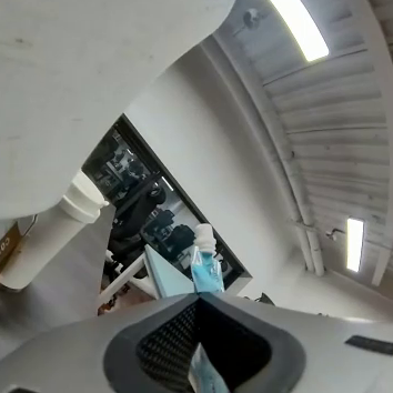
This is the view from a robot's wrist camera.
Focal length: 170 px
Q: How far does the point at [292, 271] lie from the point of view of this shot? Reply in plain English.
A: 10.5 ft from the camera.
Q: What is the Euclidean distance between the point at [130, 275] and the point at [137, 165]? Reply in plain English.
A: About 5.0 ft, straight-line.
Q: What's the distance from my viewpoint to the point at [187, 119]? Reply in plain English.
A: Estimated at 6.6 ft.
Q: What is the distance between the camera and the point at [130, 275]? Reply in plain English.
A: I'd estimate 3.3 ft.
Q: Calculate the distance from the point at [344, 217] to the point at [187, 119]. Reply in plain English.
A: That's roughly 9.1 ft.
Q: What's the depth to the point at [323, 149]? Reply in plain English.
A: Around 6.0 ft.
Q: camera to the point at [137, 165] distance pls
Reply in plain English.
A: Looks like 7.1 ft.
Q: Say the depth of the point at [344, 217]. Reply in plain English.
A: Somewhere near 7.1 ft.
